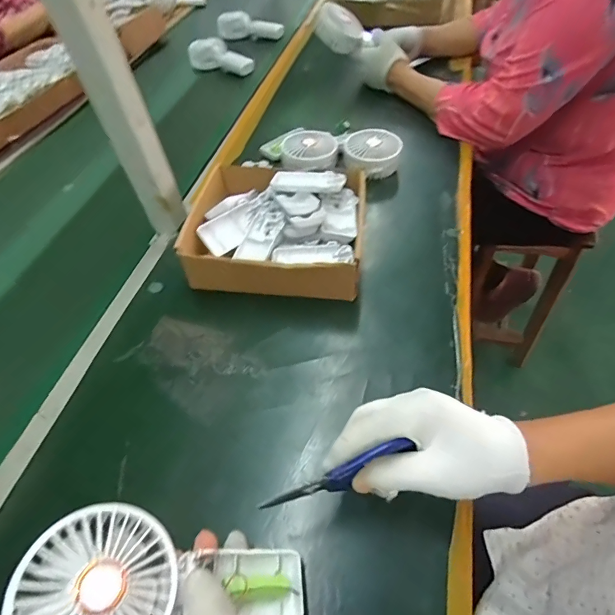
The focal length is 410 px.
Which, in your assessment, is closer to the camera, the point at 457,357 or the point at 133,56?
the point at 457,357

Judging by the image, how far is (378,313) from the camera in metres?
0.495

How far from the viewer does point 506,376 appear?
3.824 ft

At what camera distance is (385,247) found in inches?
21.81

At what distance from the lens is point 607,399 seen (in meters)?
1.133

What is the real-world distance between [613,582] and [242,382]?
0.329 metres

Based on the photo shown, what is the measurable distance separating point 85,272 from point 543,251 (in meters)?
0.884

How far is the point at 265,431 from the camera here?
404 mm

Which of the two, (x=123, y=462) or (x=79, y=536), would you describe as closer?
(x=79, y=536)

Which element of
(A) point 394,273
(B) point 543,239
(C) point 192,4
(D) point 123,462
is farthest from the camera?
(C) point 192,4

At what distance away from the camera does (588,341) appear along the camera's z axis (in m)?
1.202

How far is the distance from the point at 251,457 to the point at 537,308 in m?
0.963

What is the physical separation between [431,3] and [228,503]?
3.720 ft

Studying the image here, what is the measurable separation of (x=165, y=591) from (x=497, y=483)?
226 mm

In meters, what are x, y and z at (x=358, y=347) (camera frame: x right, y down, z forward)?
(0.058, 0.045, 0.466)

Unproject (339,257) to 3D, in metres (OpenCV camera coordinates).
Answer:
(0.038, -0.059, 0.491)

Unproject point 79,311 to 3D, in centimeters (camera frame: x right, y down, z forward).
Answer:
(-37.5, 0.6, 67.7)

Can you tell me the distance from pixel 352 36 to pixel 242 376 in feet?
2.122

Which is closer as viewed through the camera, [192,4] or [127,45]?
[127,45]

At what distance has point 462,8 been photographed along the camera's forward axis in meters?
1.104

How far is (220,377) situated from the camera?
1.453ft

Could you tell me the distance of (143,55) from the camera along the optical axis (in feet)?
3.525

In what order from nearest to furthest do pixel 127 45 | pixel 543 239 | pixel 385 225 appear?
pixel 385 225 < pixel 543 239 < pixel 127 45
